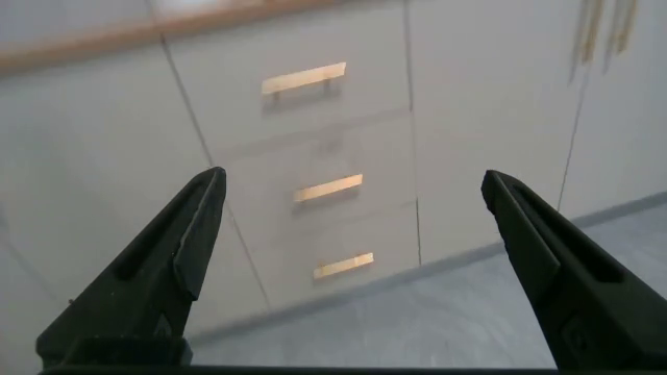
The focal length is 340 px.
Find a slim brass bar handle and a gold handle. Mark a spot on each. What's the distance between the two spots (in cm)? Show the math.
Slim brass bar handle: at (344, 183), depth: about 71.3 cm
Gold handle: at (278, 83), depth: about 59.3 cm
Difference across the image: about 20.9 cm
Depth difference = 71.3 - 59.3 = 12.0 cm
Straight-line distance = sqrt(difference across the image^2 + depth difference^2) = sqrt(20.9^2 + 12.0^2) = 24.1 cm
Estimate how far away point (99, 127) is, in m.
0.556
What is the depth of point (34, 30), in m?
0.493
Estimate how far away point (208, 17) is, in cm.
51.9
